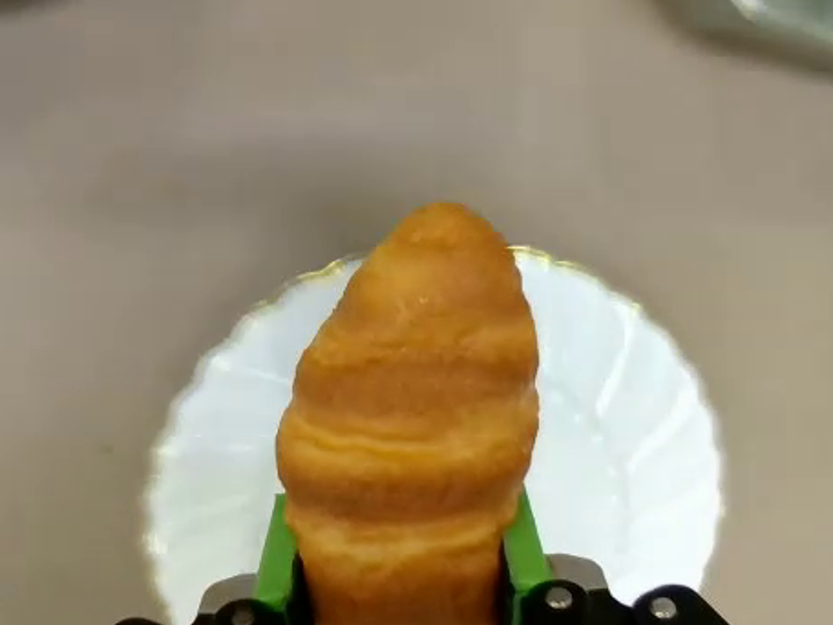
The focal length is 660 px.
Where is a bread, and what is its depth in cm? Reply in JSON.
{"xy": [410, 421], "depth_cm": 11.3}
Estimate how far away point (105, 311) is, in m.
0.232
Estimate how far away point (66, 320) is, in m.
0.232
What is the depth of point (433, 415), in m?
0.112
